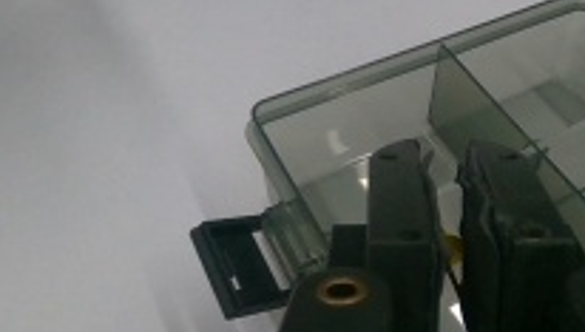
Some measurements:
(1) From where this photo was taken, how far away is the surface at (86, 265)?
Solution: about 7.8 inches
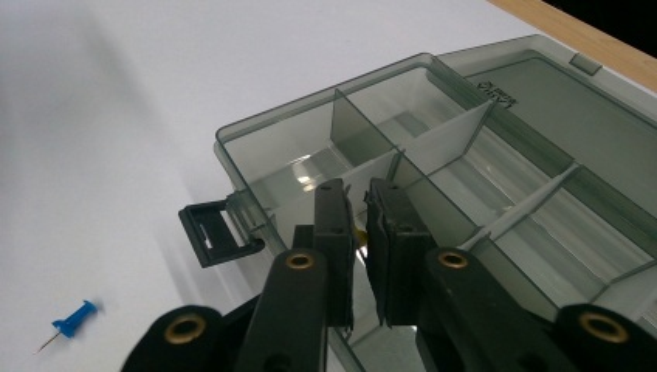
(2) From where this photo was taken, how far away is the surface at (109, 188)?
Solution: about 7.0 inches
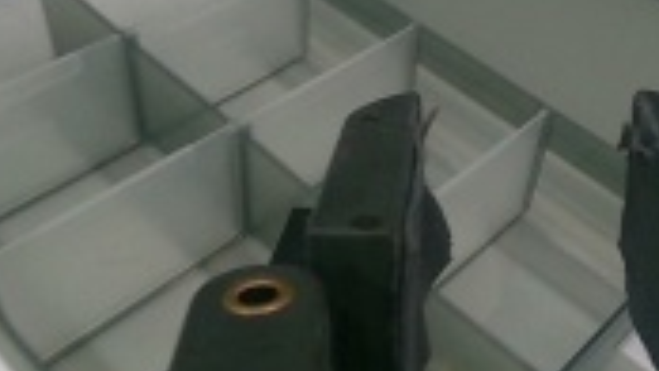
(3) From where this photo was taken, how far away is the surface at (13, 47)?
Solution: about 10.4 inches
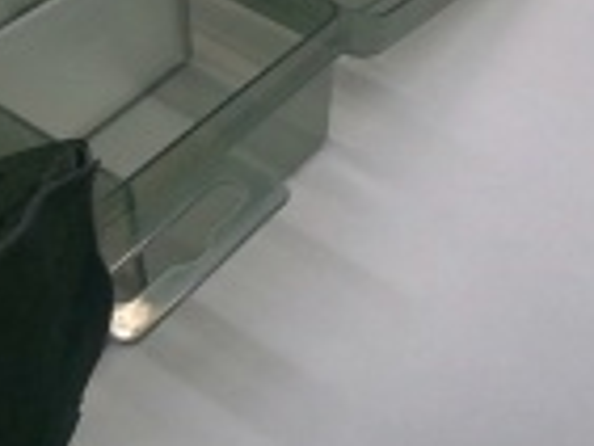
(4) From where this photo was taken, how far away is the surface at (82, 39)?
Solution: about 8.1 inches
